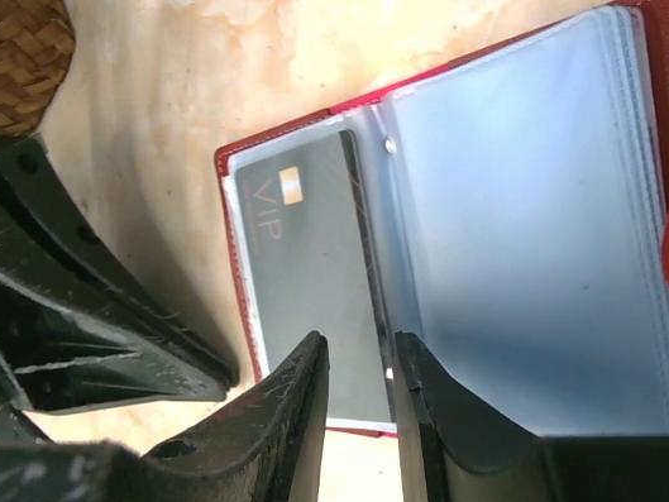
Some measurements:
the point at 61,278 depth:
20.0 cm.
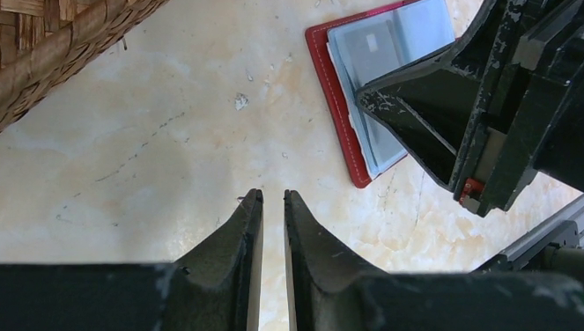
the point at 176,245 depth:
17.2 cm.
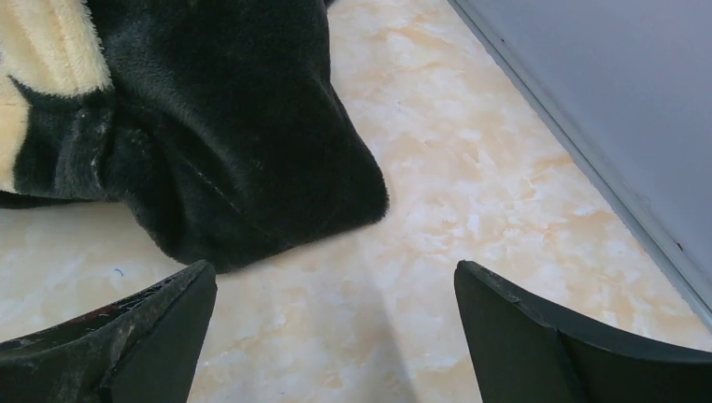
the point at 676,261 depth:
26.2 cm.
